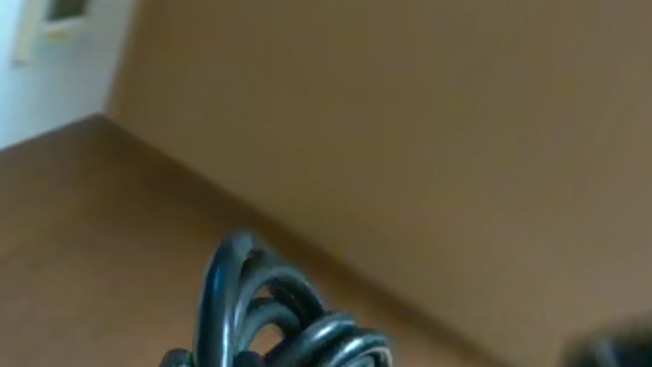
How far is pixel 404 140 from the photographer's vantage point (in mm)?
863

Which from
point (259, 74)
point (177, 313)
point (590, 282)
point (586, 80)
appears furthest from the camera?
point (259, 74)

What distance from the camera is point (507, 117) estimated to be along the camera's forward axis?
814 millimetres

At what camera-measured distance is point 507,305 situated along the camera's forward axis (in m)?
0.888

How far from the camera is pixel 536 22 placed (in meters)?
0.771

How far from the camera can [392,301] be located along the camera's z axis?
91.5cm

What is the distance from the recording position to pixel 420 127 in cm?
85.2

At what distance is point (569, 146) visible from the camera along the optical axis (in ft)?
2.633

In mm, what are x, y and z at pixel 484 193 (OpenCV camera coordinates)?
(198, 11, 852)

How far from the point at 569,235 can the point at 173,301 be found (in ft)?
1.614

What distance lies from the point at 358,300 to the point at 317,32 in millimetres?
368

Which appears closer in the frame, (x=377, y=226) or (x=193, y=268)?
(x=193, y=268)

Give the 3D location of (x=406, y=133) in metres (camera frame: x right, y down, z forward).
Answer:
(0.102, -0.067, 0.860)

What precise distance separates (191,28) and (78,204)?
12.34 inches

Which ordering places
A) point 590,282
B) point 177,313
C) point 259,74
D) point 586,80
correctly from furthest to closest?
1. point 259,74
2. point 590,282
3. point 586,80
4. point 177,313

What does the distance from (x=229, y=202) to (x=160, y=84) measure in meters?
0.216

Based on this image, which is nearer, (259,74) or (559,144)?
(559,144)

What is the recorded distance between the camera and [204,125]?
95.3 cm

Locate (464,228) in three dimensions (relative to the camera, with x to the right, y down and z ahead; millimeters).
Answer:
(178, 58, 876)

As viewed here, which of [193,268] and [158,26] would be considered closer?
[193,268]

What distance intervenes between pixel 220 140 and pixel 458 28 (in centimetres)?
37.8

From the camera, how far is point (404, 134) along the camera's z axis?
860 millimetres

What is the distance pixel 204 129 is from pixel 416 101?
1.058 feet
